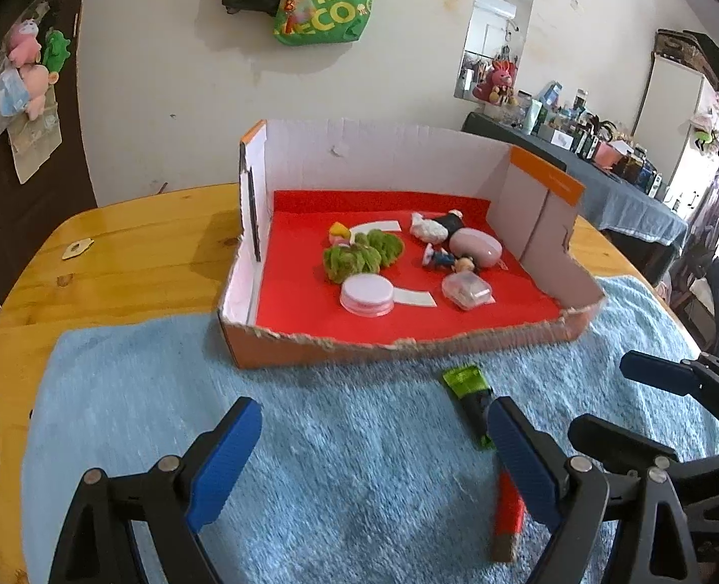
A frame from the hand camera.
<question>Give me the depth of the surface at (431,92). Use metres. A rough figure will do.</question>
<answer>1.12 metres</answer>
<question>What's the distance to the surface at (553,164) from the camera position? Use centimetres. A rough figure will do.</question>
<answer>75 centimetres</answer>
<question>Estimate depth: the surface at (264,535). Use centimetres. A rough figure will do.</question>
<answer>11 centimetres</answer>
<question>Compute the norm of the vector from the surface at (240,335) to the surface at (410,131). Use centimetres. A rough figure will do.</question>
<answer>26 centimetres</answer>
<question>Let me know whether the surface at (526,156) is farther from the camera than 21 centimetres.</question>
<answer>yes</answer>
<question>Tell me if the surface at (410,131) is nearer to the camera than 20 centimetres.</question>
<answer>no</answer>
